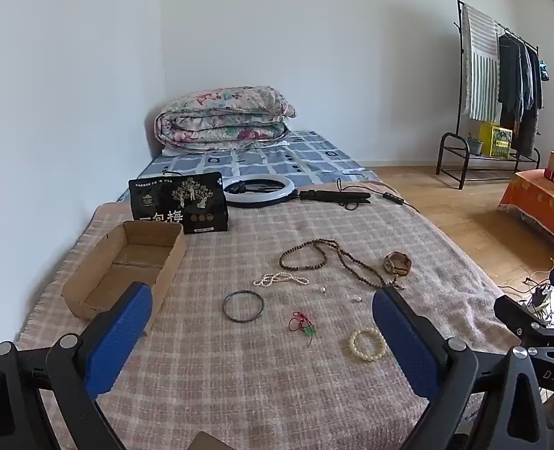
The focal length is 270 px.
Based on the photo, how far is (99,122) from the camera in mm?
698

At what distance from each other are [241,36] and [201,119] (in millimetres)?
752

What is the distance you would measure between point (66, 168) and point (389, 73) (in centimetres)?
210.3

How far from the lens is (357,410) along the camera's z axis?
0.864 feet

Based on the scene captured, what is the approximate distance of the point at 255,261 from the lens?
53.2cm

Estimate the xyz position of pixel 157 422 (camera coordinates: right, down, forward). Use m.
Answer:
(-0.143, 0.251, 0.241)

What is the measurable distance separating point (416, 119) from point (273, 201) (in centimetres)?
183.9

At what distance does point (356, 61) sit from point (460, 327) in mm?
1878

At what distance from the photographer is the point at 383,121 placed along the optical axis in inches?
74.05

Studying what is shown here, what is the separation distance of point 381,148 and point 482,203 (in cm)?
93.1

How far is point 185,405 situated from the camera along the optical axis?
0.885ft

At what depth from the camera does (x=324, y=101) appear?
1.749 m

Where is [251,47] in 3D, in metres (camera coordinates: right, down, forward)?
(-0.150, -1.174, 1.484)

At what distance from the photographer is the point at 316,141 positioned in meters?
1.504

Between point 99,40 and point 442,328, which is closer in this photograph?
point 442,328

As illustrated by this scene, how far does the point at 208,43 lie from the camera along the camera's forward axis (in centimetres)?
141.9

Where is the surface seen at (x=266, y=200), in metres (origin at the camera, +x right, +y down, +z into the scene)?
(-0.029, -0.066, 0.731)

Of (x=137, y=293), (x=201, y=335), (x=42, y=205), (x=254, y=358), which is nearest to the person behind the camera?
(x=137, y=293)

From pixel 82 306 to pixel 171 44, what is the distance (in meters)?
1.731

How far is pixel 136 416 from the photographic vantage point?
24.1 cm

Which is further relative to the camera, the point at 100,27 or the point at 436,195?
the point at 436,195

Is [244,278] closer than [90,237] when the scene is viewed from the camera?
Yes

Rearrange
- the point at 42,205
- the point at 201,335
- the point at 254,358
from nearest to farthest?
the point at 254,358
the point at 201,335
the point at 42,205
